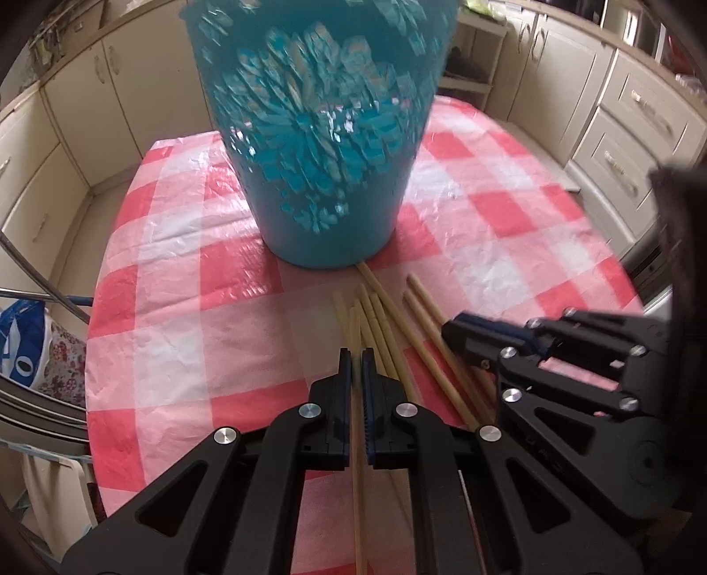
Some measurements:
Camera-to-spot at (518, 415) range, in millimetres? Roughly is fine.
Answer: 72
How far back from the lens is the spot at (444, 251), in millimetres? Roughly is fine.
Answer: 191
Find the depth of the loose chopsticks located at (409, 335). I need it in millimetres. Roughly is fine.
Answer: 155
